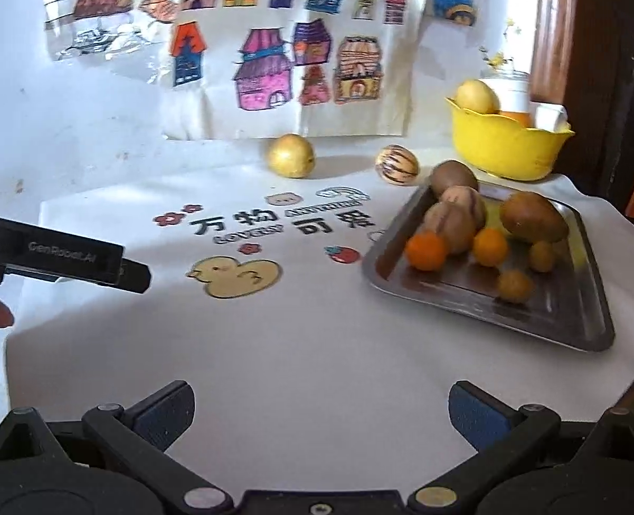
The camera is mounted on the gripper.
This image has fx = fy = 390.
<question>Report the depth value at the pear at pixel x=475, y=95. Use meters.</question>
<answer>0.480 m</answer>
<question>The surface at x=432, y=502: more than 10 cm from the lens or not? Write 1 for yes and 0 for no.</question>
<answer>0</answer>
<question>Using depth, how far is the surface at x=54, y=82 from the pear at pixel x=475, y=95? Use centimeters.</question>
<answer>53.7 cm</answer>
